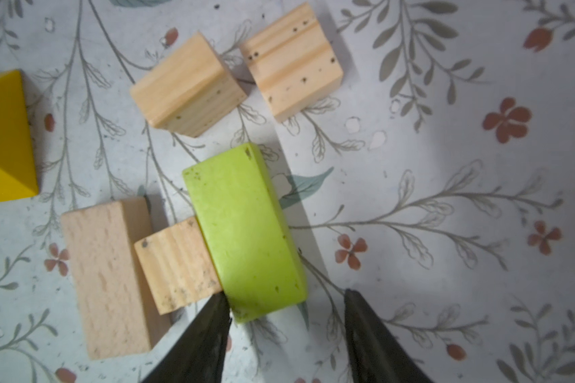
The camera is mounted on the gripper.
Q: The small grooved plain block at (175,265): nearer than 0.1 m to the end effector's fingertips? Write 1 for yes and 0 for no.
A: 1
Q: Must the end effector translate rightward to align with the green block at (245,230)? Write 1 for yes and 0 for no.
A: 0
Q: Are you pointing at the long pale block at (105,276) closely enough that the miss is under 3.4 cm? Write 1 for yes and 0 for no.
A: 0
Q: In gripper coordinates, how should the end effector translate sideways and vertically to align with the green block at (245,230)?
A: 0.015 m left and 0.031 m up
